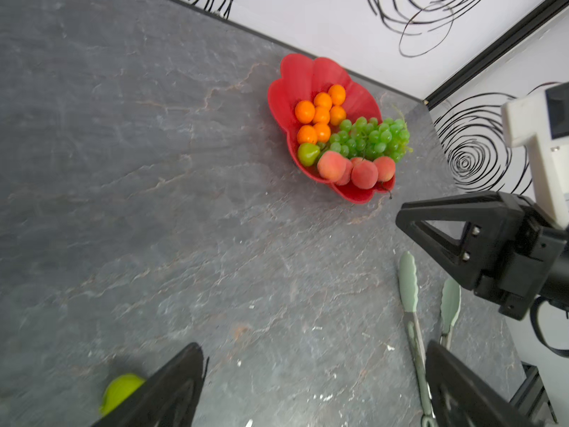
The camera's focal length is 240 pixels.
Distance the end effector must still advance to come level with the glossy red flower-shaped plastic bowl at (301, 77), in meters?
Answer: 0.384
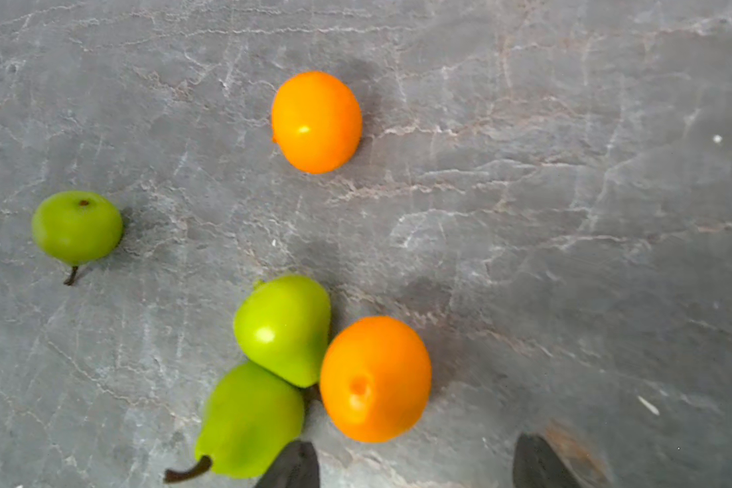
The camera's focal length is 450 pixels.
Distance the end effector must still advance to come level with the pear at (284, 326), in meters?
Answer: 0.047
